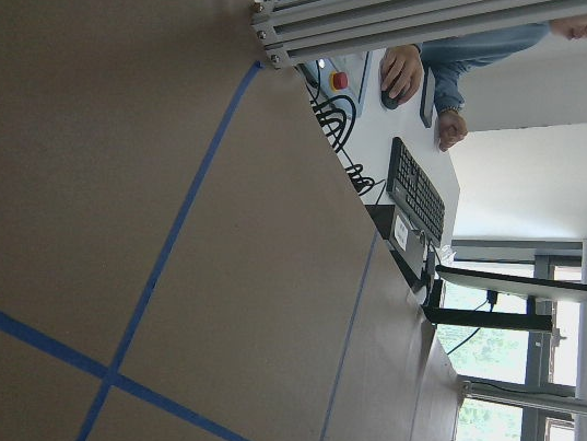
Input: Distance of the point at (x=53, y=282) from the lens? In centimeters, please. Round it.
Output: Its depth is about 35 centimeters.
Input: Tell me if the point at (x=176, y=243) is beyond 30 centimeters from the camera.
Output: yep
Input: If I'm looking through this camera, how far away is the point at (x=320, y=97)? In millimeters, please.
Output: That's 874 millimeters.
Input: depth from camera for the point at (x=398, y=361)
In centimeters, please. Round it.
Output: About 95 centimeters.
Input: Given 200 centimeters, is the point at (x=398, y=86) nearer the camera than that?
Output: yep
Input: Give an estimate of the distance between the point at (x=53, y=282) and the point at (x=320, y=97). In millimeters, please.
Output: They're about 622 millimeters apart.
